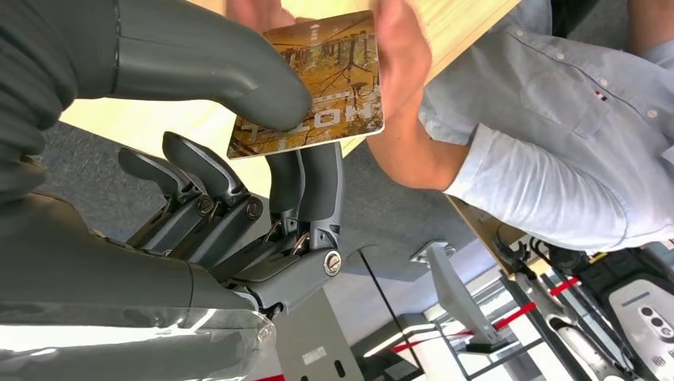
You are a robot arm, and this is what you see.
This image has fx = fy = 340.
Camera-to-pixel (667,207) range in centimeters? Round it. -> Approx. 44 centimetres
depth of pixel (658,152)
Use centimeters. Round it. -> Approx. 46 centimetres
What's the depth to pixel (528,194) in centimeters? Round it. -> Approx. 43 centimetres
So how far away from us is pixel (566,175) in this picture in centimeters? Round it. -> Approx. 44 centimetres
